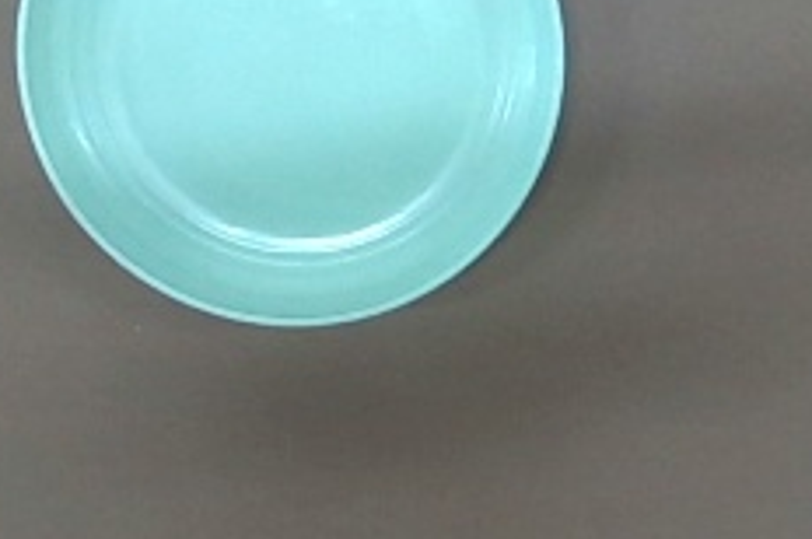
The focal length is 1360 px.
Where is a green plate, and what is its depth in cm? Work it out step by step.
Location: (292, 57)
Opposite edges: (19, 54), (561, 54)
Size in the image = 561 - 19 = 542 px
Physical size: about 19.7 cm
Depth = focal length * physical size / size in the image = 1360 * 19.7 / 542 = 49.4 cm
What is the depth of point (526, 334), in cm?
53.3
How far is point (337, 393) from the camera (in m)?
0.540
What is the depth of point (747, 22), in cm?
50.9
